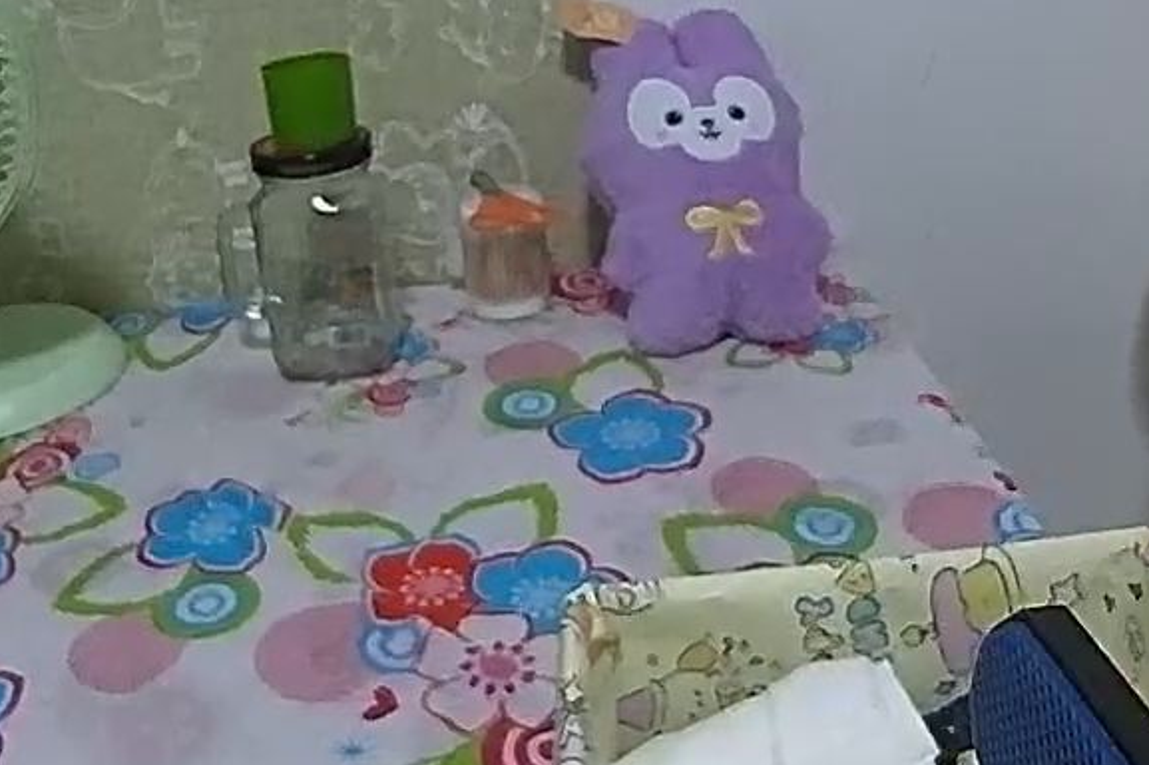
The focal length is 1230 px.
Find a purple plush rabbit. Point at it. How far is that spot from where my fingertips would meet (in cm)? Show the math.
Where the fingertips would meet: pixel (472, 604), depth ~ 12.9 cm
Purple plush rabbit: pixel (707, 182), depth ~ 71.6 cm
Ahead = object depth - fingertip depth = 71.6 - 12.9 = 58.7 cm
Right of the fingertips ~ 14.4 cm
Down from the fingertips ~ -8.6 cm
Distance = sqrt(ahead**2 + right**2 + down**2) = sqrt(58.7**2 + 14.4**2 + (-8.6)**2) = 61.0 cm
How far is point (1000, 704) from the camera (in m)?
0.106
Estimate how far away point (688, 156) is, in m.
0.722
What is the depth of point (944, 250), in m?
0.867
